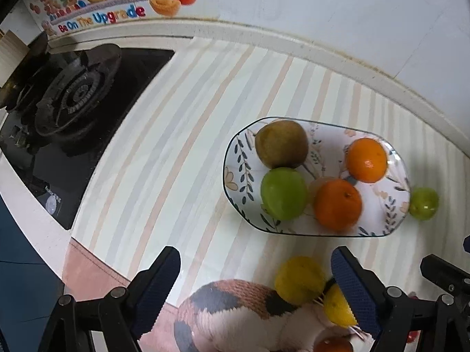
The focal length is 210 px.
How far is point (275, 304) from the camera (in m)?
0.24
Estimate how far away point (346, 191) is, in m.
0.23
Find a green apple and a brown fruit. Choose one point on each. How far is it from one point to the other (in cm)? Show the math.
Green apple: pixel (284, 192), depth ≈ 22.4 cm
Brown fruit: pixel (280, 142), depth ≈ 23.0 cm
Offset across the image ≈ 5.5 cm
Depth offset = 23.0 − 22.4 = 0.6 cm
Total distance = √(offset across the image² + depth offset²) = √(5.5² + 0.6²) = 5.5 cm
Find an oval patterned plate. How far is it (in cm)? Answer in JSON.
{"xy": [386, 200], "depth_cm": 27.6}
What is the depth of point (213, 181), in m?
0.28
